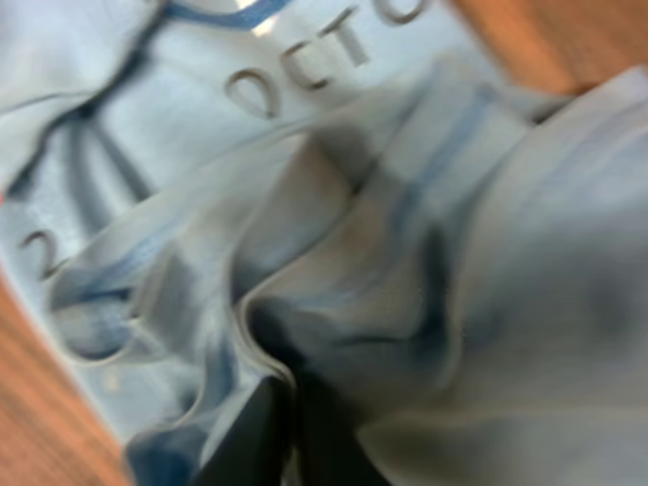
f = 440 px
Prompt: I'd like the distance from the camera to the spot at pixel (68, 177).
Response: approx. 11 cm

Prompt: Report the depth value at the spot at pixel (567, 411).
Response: approx. 12 cm

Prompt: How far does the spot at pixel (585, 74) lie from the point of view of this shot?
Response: approx. 12 cm

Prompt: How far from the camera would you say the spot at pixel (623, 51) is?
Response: approx. 12 cm

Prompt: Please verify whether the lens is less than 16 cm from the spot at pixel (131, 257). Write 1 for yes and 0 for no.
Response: 1

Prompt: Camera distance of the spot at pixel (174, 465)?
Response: approx. 12 cm

